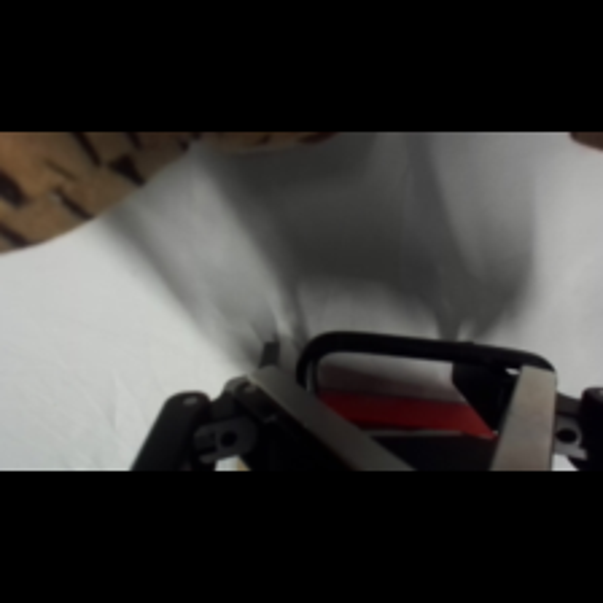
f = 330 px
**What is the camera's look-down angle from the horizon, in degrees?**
56

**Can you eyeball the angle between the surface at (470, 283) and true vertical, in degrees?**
90

